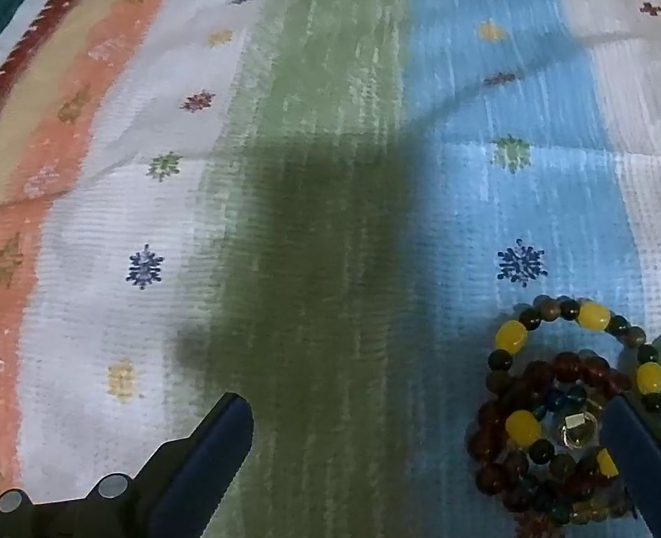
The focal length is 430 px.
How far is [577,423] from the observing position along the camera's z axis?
0.148 meters

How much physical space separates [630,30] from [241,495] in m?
0.377

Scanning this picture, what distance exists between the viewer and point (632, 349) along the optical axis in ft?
0.501

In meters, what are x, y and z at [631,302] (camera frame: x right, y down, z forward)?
(0.135, 0.015, 0.161)

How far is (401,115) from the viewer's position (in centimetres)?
22.3

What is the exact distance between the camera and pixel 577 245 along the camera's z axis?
0.579 ft

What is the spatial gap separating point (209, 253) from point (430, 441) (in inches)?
5.25

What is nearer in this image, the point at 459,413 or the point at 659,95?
the point at 459,413

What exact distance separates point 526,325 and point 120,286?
0.200 metres

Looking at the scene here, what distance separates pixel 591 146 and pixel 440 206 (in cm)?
9.3

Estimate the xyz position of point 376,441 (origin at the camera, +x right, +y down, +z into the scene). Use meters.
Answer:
(0.016, 0.068, 0.162)

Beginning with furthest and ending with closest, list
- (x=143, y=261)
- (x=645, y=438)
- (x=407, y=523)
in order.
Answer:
(x=143, y=261) → (x=407, y=523) → (x=645, y=438)

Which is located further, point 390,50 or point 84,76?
point 84,76

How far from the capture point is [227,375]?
0.183 meters

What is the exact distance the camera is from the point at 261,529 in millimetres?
153

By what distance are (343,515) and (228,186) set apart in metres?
0.166

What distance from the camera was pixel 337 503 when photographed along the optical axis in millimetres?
154

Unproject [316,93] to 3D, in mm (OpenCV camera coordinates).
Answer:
(-12, -102, 240)

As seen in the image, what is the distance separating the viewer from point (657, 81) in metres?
0.200

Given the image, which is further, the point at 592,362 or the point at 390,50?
the point at 390,50

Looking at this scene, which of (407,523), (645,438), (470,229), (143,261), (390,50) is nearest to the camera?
(645,438)

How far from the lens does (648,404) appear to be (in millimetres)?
132

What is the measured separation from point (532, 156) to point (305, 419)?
0.547ft
